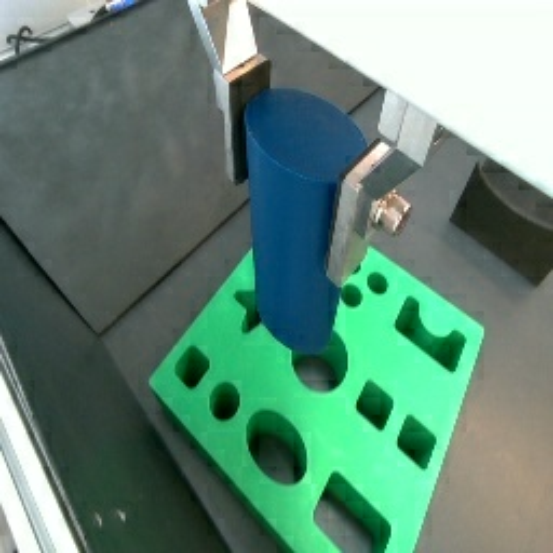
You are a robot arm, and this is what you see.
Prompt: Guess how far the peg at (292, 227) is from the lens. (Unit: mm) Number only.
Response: 140

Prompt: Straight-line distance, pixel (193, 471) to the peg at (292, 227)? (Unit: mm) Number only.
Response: 244

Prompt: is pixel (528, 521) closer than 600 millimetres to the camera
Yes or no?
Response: Yes.

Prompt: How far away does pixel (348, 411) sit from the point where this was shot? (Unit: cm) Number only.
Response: 29.1

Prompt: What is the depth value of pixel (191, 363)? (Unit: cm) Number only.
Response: 32.9

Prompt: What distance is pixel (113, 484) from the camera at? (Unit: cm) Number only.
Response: 21.3

